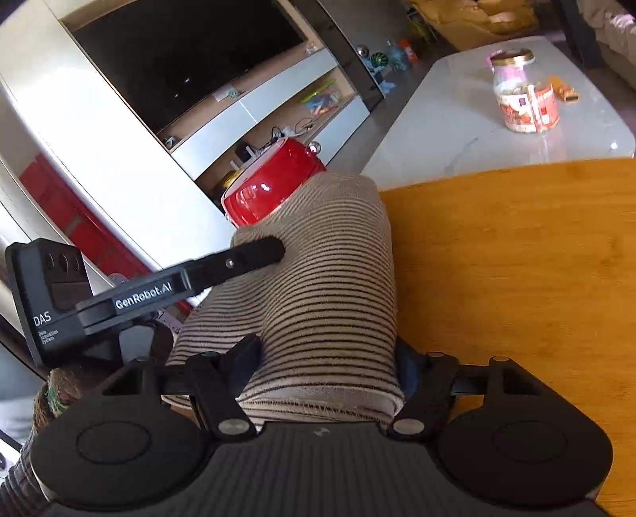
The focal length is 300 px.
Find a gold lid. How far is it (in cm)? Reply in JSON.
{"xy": [522, 56], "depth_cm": 30.6}
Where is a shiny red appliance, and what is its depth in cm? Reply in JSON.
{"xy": [288, 164], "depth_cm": 60.7}
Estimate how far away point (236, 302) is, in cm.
16.8
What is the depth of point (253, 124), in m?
1.650
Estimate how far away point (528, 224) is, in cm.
16.3
